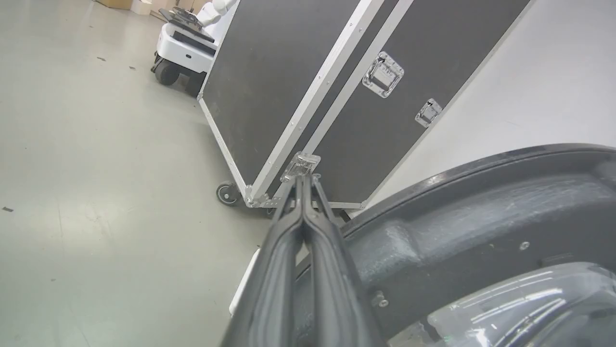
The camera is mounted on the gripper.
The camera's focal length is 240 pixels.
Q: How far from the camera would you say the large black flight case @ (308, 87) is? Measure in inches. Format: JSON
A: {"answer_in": 26.0}
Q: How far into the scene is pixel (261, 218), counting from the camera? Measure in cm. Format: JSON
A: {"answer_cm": 104.8}
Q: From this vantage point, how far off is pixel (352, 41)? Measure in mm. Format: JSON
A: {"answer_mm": 588}
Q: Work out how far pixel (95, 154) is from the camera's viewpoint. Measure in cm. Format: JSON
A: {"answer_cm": 83.7}
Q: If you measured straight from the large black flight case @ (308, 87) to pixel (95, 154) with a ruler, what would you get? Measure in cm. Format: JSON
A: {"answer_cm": 81.9}
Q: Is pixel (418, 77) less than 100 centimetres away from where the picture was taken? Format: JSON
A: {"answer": true}
